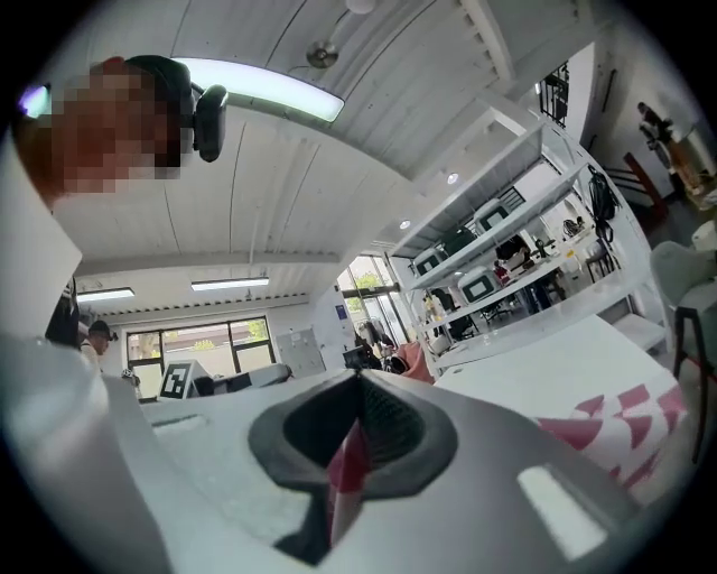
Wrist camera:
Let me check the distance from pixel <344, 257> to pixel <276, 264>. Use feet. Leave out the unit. 4.2
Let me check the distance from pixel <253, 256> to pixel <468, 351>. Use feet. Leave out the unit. 10.4
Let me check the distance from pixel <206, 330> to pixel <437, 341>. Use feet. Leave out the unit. 16.4
